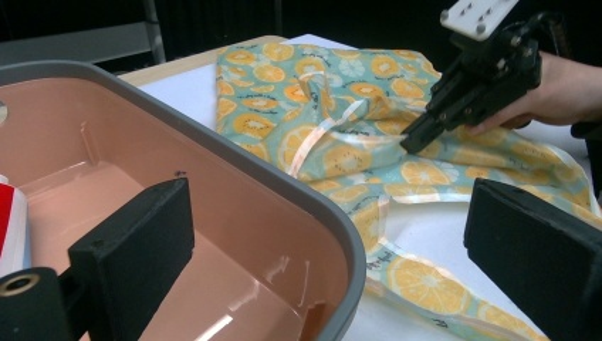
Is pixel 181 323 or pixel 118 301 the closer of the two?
pixel 118 301

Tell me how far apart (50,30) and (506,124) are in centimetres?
180.7

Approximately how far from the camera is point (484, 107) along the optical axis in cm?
27.3

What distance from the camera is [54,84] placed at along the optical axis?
0.227 m

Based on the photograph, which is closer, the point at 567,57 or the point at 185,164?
the point at 185,164

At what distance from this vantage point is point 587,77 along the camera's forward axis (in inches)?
10.83

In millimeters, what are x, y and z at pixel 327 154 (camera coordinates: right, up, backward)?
(24, 15, -288)

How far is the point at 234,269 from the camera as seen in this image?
0.670 feet

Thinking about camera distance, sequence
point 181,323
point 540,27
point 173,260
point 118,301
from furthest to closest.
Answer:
point 540,27, point 181,323, point 173,260, point 118,301

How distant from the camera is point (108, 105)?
228 millimetres

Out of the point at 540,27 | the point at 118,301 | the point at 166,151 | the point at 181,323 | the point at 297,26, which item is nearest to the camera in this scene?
the point at 118,301

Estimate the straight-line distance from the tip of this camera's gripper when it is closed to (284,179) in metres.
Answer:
0.037

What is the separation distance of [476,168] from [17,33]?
179.7 cm

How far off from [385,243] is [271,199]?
118 millimetres

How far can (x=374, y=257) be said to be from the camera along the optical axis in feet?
0.734

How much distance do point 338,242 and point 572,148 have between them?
0.391 metres

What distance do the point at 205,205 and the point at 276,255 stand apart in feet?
0.201

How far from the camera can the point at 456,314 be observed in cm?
19.3

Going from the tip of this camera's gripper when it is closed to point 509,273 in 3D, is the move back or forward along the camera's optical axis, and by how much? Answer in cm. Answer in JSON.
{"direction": "back", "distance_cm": 3.5}

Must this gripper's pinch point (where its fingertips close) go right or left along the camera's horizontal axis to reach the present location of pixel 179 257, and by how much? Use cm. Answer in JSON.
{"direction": "left", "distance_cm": 4.3}

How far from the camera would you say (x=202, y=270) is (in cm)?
20.2

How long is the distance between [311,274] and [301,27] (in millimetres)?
1404

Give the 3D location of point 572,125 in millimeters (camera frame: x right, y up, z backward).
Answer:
(280, 46, -315)

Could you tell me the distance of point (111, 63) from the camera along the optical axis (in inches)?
64.58

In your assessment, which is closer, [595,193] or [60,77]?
[60,77]

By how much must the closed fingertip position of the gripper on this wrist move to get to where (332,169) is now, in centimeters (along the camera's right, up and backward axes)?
(2.0, 0.8, -17.1)

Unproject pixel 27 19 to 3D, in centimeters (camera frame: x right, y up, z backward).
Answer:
(-117.1, 64.9, -131.4)
